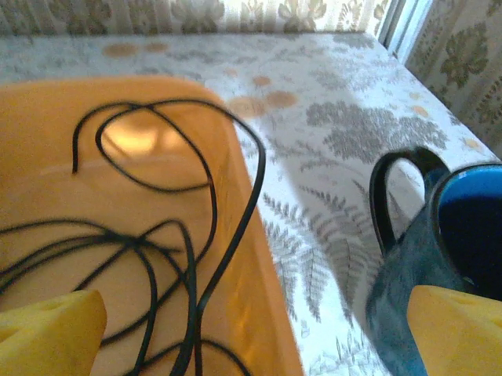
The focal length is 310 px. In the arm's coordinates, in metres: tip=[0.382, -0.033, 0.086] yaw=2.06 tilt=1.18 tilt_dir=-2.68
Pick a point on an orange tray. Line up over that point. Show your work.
Orange tray: pixel (259, 312)
Going straight down, the gripper lands at: (250, 334)
Offset right in the image ≈ 0.002 m
Offset up in the image ≈ 0.007 m
Image right, in the arm's axes = (cos(yaw), sin(yaw)) = (cos(2.06), sin(2.06)) = (-0.470, 0.883)
Image up, in the arm's axes = (-sin(yaw), cos(yaw)) = (-0.883, -0.470)
Move = offset right × image right + offset up × image up = 0.002 × (-0.470, 0.883) + 0.007 × (-0.883, -0.470) = (-0.007, -0.002) m
New position = tip + move = (0.382, -0.033) + (-0.007, -0.002) = (0.375, -0.035) m
Length of the move = √((-0.007)² + (-0.002)²) = 0.007 m
Already lined up (within 0.02 m)? 0.007 < 0.02, so yes
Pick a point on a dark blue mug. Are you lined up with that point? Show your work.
Dark blue mug: pixel (439, 258)
Going straight down, the gripper lands at: (250, 334)
Offset right in the image ≈ 0.059 m
Offset up in the image ≈ 0.013 m
Image right, in the arm's axes = (cos(yaw), sin(yaw)) = (cos(2.06), sin(2.06)) = (-0.470, 0.883)
Image up, in the arm's axes = (-sin(yaw), cos(yaw)) = (-0.883, -0.470)
Move = offset right × image right + offset up × image up = 0.059 × (-0.470, 0.883) + 0.013 × (-0.883, -0.470) = (-0.039, 0.046) m
New position = tip + move = (0.382, -0.033) + (-0.039, 0.046) = (0.343, 0.013) m
Length of the move = √((-0.039)² + 0.046²) = 0.060 m
Lined up (within 0.02 m)? 0.060 ≥ 0.02, so no
